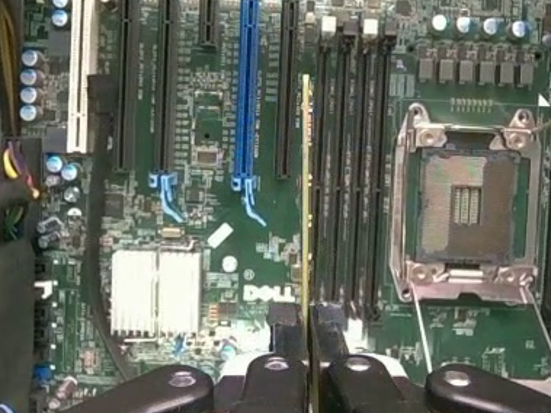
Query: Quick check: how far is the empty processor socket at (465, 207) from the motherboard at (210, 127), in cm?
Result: 13.9 cm
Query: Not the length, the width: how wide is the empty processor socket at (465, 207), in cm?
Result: 7.8 cm
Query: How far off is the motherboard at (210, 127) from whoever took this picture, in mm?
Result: 294 mm
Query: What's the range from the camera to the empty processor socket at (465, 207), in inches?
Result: 11.7 in
